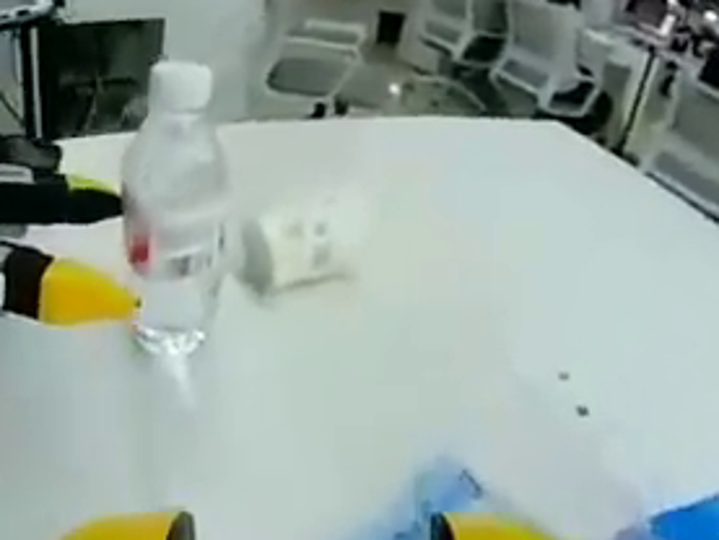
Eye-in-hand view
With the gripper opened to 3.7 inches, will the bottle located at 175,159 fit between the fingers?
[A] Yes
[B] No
A
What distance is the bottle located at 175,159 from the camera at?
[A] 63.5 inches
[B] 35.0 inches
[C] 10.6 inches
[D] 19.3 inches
C
